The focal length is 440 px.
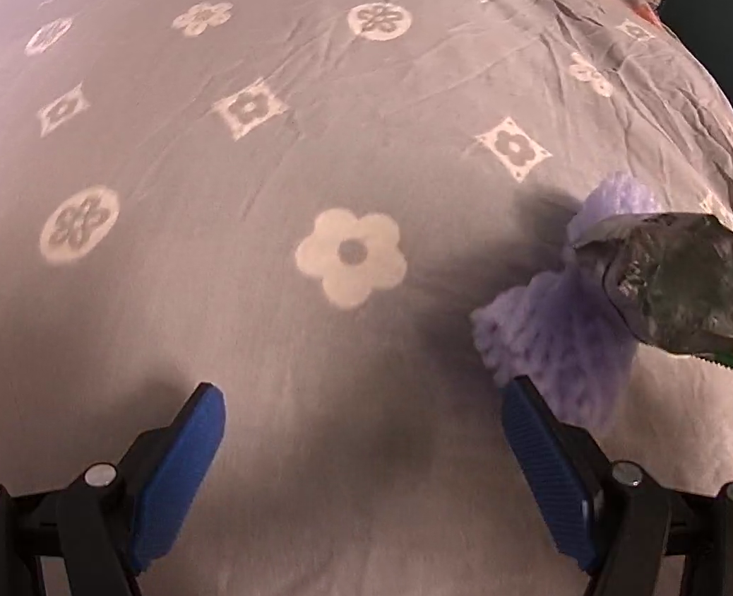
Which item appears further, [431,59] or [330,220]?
[431,59]

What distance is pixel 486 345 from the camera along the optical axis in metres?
0.141

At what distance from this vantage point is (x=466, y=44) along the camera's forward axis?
252 millimetres

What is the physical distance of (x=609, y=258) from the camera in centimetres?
12.3

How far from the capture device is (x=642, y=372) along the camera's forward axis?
0.534 feet

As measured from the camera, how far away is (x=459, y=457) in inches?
5.57

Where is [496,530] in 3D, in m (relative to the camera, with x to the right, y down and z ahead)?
(0.044, 0.080, 0.128)

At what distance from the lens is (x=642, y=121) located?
0.802ft

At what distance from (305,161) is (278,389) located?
0.112 metres

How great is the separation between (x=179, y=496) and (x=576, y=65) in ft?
1.129

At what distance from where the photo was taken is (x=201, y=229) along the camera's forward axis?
17.7cm

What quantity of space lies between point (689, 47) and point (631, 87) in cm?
106.4

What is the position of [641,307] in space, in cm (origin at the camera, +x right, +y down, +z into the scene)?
(8.5, 0.4, 11.4)

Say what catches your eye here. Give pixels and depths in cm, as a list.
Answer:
- grey flowered bedspread [236,189]: 19.1 cm
- lilac fuzzy cloth [561,338]: 13.8 cm

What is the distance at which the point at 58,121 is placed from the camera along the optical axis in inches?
8.09

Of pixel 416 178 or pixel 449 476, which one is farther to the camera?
pixel 416 178

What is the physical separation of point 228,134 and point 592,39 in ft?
1.020
